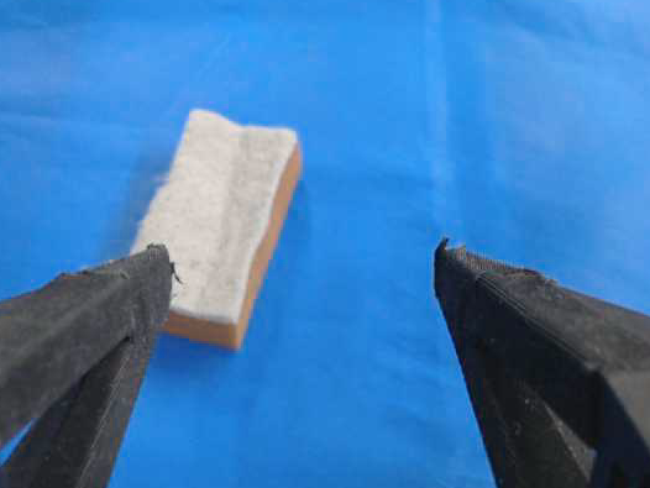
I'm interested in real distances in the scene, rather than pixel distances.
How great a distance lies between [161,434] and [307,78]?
21.4 centimetres

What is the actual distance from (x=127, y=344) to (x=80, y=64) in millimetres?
320

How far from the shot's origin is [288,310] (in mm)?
353

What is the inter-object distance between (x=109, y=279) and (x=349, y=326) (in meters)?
0.225

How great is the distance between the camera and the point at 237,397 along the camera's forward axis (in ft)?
1.078

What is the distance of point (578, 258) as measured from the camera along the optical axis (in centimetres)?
38.4

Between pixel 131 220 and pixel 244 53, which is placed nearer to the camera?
pixel 131 220

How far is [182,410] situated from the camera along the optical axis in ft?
1.059

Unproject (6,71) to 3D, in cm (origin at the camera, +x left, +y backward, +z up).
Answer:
(17.2, -41.6, 9.3)

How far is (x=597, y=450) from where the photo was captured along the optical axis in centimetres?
9.4

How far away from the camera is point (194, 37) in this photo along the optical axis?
1.461 ft

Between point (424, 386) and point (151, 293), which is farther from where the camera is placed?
point (424, 386)

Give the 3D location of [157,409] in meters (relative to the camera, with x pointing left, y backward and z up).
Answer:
(0.069, -0.322, -0.068)

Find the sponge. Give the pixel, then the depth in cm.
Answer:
[221, 221], 34.3 cm

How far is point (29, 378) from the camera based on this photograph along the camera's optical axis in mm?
99

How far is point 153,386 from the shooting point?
0.328m

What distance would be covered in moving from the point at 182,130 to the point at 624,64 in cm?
26.1

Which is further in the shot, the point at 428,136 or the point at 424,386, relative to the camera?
the point at 428,136
